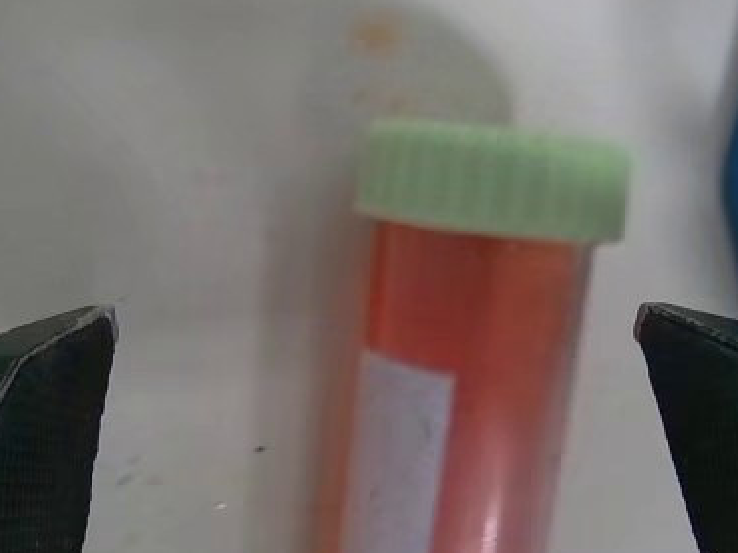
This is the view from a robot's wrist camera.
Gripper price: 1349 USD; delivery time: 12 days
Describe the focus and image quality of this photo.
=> The image is soft and blurry, with little fine detail.
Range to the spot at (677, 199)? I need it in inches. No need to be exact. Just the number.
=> 5
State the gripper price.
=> 1349 USD
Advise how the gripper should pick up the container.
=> Grip gently around its sides
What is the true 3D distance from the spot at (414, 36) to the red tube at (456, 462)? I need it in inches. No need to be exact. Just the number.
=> 2
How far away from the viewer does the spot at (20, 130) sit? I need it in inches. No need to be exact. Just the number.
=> 4
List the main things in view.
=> Capped tube, two gripper fingers, pale surface
